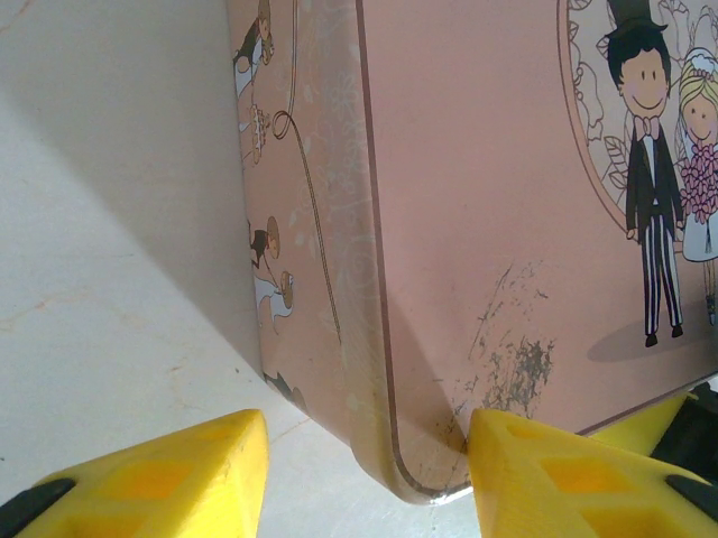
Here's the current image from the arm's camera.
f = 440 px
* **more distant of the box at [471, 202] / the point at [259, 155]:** the point at [259, 155]
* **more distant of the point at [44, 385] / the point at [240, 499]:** the point at [44, 385]
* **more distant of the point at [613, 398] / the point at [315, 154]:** the point at [613, 398]
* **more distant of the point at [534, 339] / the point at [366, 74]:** the point at [534, 339]
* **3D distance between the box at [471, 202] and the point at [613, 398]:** 0.076 m
